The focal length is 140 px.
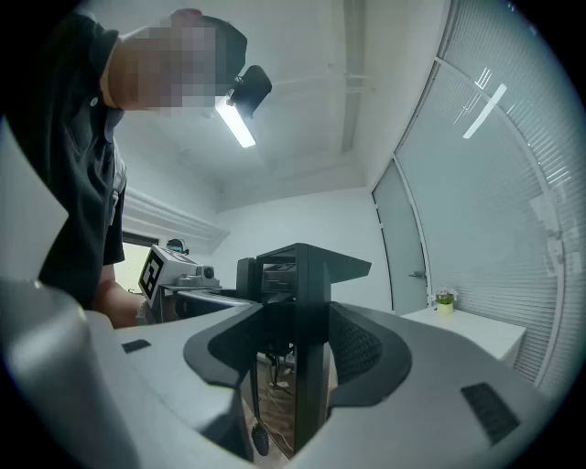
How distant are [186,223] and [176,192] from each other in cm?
64.8

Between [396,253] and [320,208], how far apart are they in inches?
56.93

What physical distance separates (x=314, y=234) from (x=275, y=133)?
1.978 metres

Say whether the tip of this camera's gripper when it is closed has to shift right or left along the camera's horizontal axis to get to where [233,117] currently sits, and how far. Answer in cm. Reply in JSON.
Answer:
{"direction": "left", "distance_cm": 68.4}

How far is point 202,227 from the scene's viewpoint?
93.97 inches

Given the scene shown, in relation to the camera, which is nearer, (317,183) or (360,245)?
(360,245)

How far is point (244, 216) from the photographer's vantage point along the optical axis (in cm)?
276.3

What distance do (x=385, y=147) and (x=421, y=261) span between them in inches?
57.04

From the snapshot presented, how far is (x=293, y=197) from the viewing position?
2.621 m

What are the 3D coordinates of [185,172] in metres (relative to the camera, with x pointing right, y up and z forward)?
(-2.133, 1.198, 2.162)

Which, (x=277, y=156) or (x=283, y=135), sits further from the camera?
(x=277, y=156)

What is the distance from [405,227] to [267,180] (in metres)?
2.651

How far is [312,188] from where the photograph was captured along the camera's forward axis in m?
2.592

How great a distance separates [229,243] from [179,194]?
4.471ft

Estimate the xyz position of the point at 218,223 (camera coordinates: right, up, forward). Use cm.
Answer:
(-171.6, 24.3, 288.7)

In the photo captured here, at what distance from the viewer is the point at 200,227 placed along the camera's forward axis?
7.706 feet

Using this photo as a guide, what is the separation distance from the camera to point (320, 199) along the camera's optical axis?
2488 mm

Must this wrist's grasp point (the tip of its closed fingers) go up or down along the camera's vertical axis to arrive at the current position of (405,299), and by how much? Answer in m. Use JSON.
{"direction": "down", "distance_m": 0.825}

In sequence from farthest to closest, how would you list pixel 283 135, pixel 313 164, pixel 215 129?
pixel 313 164
pixel 283 135
pixel 215 129

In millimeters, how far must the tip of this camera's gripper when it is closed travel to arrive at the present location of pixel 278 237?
2390

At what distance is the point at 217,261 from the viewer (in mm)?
2658

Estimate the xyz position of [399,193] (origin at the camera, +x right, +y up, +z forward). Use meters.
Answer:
(1.270, 0.484, 1.397)

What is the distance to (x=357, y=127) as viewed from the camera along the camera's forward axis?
6.815ft

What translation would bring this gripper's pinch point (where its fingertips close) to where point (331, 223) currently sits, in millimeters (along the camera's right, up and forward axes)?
(656, 223, 2226)

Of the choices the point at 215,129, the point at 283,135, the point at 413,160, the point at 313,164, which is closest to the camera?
the point at 413,160

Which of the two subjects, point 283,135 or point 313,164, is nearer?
point 283,135

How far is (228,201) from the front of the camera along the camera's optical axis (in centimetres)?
300.6
